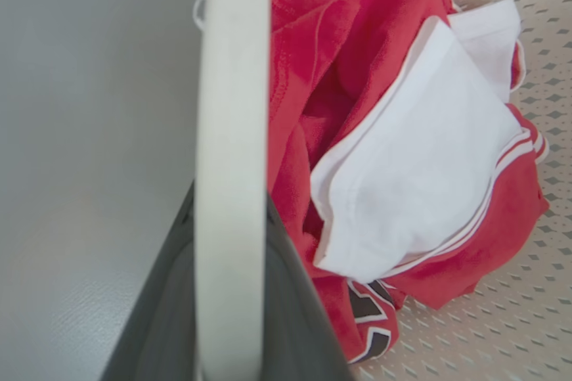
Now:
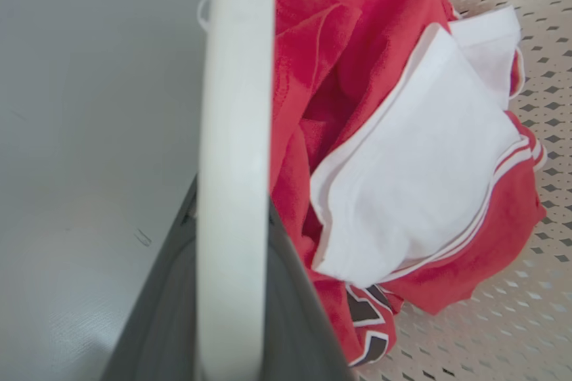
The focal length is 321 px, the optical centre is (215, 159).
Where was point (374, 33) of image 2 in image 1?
moved
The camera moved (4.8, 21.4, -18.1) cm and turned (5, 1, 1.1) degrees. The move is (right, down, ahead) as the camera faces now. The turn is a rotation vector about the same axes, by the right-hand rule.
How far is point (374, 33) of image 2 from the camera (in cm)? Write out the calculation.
Match in image 1: it moved, so can't triangulate
Depth by eye ≈ 13.5 cm
